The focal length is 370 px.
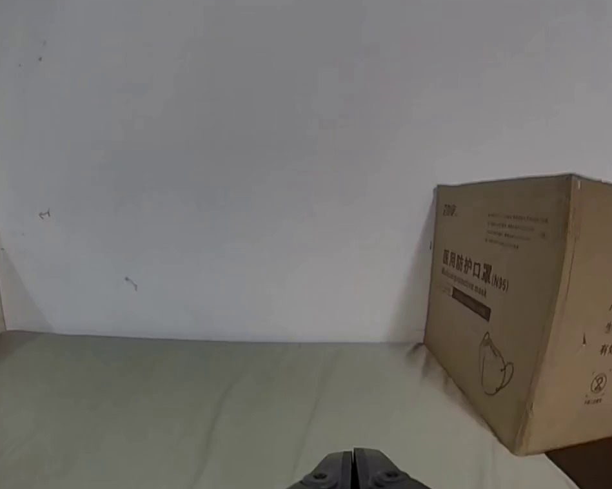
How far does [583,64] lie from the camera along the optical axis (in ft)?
3.221

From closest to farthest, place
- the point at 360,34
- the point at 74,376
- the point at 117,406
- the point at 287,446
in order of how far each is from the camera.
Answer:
the point at 287,446 < the point at 117,406 < the point at 74,376 < the point at 360,34

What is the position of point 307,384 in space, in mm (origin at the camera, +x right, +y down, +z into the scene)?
(-1, 318, 792)

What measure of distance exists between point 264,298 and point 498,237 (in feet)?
2.223

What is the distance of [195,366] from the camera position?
34.07 inches

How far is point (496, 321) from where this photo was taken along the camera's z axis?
0.648 m

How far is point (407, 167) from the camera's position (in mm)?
1043

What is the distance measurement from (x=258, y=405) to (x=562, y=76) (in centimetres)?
138.6

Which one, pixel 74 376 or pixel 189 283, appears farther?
pixel 189 283

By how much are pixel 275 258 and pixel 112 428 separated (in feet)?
2.095

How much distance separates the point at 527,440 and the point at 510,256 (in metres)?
0.344

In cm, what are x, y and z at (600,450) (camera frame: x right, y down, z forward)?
(55.0, 37.6, 45.7)

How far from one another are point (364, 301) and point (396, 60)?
0.741 metres

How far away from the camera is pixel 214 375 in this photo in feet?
2.707

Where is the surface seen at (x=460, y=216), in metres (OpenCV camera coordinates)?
(0.387, -0.079, 0.870)

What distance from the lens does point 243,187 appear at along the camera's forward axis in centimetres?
104.6

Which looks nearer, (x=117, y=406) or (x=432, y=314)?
(x=117, y=406)

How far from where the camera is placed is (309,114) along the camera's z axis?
3.365ft

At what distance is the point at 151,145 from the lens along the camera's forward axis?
1.029 m

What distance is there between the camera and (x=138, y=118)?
1.020m

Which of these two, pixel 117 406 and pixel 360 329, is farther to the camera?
pixel 360 329

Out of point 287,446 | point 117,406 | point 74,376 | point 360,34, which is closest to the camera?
point 287,446

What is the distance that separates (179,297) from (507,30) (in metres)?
1.363
